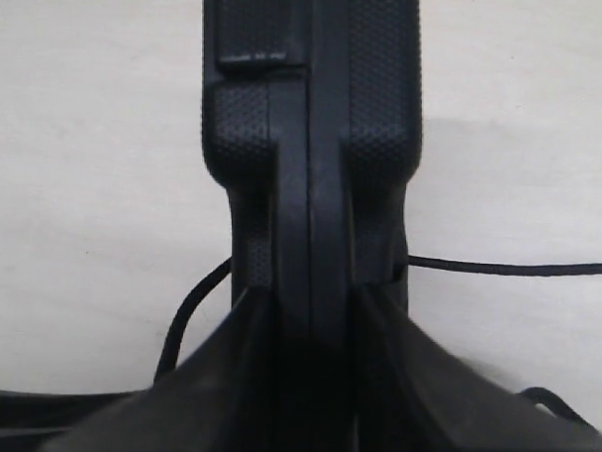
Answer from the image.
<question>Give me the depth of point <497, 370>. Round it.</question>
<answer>12 in.</answer>
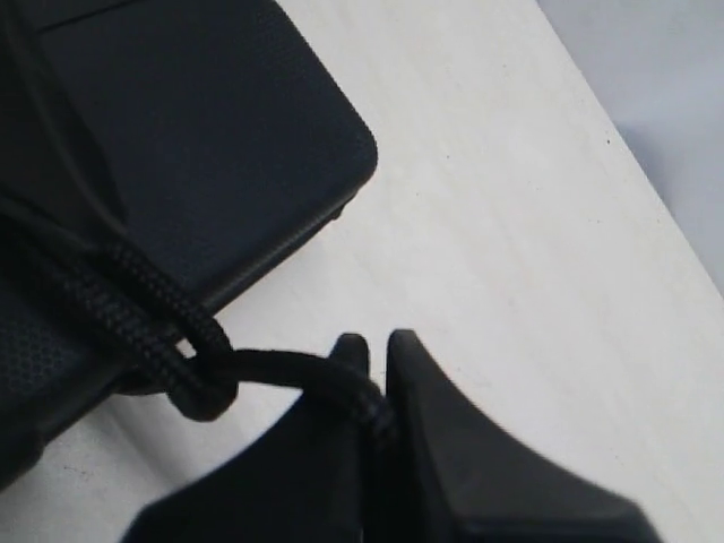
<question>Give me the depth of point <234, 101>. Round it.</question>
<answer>6 in.</answer>
